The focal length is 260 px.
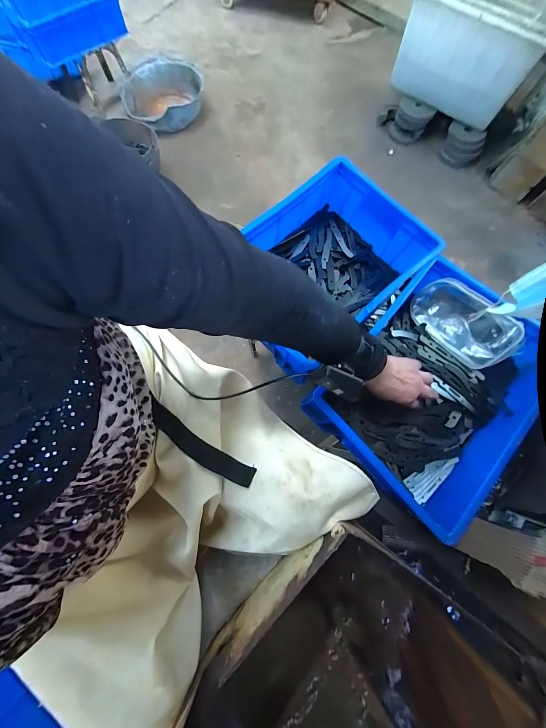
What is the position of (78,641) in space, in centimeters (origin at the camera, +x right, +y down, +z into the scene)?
(-21.0, 29.9, 27.7)

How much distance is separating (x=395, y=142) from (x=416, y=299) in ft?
5.427

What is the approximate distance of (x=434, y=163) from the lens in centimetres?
157.2

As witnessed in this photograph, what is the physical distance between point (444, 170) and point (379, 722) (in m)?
2.228

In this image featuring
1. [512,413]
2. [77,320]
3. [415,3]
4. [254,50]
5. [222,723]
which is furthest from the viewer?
[254,50]

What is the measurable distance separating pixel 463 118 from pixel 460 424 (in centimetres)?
188.1

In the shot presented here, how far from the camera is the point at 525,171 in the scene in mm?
1342

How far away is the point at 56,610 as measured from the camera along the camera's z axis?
0.218 meters

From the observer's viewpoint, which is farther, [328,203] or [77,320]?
[328,203]

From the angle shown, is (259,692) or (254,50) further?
(254,50)

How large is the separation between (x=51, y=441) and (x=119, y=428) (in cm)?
4.2

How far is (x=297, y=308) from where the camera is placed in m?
0.245

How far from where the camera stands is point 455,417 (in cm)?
48.6

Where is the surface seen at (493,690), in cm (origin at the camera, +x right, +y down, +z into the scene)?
(23.3, 34.6, 27.1)

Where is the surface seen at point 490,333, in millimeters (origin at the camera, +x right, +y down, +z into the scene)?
(411, -57, 485)

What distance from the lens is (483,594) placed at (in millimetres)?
372

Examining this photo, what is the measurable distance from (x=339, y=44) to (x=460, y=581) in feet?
9.454

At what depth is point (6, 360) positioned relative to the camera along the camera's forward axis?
0.369ft

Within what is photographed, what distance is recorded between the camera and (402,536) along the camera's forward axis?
426mm

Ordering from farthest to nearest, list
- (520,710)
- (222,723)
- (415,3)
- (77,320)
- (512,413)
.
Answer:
(415,3) > (512,413) > (222,723) > (520,710) > (77,320)

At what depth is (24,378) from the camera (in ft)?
0.404

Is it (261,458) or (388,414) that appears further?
(388,414)

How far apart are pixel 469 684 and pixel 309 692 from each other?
0.212m
